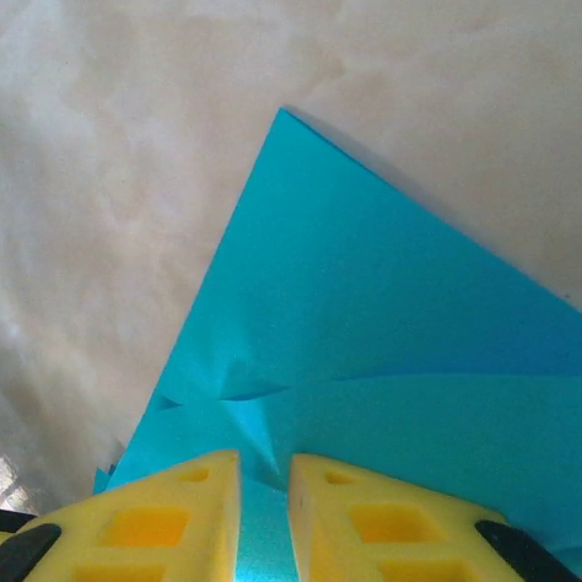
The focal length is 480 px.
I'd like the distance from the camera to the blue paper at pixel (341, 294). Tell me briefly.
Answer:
About 7.3 centimeters from the camera.
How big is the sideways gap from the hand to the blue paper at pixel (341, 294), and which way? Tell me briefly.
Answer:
It's 0.9 centimeters to the right.
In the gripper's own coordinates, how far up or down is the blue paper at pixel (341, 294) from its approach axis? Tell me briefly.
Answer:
4.0 centimeters up in the tool frame.
